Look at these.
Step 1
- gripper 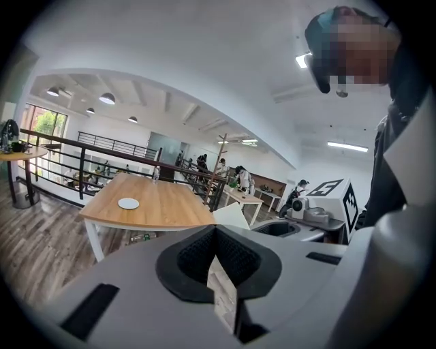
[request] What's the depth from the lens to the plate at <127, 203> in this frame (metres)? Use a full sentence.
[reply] The plate at <127, 203> is at a depth of 0.63 m.
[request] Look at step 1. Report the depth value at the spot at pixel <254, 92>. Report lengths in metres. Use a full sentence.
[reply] The camera is separated from the spot at pixel <254, 92> by 2.06 m.
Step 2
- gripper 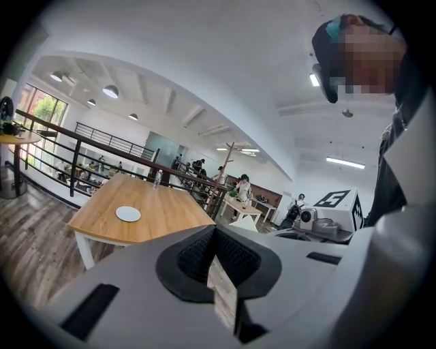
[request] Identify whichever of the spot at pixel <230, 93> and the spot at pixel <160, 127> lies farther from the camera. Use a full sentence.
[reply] Depth comparison of the spot at pixel <230, 93> and the spot at pixel <160, 127>: the farther is the spot at pixel <160, 127>.
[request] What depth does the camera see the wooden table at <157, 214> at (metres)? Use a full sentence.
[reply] From where the picture was taken, the wooden table at <157, 214> is about 0.70 m away.
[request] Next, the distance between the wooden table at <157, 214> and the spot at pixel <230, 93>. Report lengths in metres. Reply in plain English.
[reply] Straight-line distance, the wooden table at <157, 214> to the spot at pixel <230, 93>: 2.27 m.
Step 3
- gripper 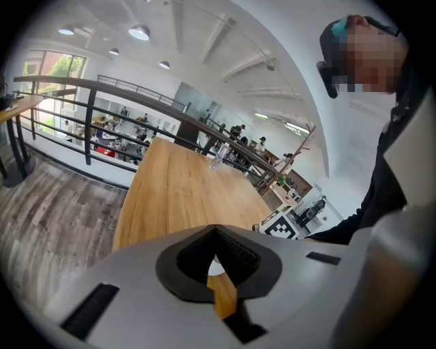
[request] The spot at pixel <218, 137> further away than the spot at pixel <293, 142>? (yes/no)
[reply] no
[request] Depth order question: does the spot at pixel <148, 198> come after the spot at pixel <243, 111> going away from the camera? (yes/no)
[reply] no
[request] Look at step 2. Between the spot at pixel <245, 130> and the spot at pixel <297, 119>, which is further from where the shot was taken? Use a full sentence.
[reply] Of the spot at pixel <297, 119> and the spot at pixel <245, 130>, the one with the larger depth is the spot at pixel <297, 119>.
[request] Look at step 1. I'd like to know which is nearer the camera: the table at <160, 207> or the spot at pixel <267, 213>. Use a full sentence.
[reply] Between the table at <160, 207> and the spot at pixel <267, 213>, the one that comes first in depth is the table at <160, 207>.
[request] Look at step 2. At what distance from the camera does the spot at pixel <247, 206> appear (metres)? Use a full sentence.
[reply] From where the picture was taken, the spot at pixel <247, 206> is about 2.29 m away.
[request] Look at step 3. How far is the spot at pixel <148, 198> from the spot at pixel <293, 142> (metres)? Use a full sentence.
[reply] The segment joining the spot at pixel <148, 198> and the spot at pixel <293, 142> has a length of 6.05 m.
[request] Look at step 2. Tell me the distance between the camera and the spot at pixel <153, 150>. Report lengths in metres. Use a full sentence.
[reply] From the lens, the spot at pixel <153, 150> is about 6.56 m away.
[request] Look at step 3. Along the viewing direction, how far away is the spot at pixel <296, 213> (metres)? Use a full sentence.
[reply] From the lens, the spot at pixel <296, 213> is about 3.88 m away.
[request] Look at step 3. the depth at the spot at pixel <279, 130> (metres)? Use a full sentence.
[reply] The distance from the camera to the spot at pixel <279, 130> is 4.96 m.
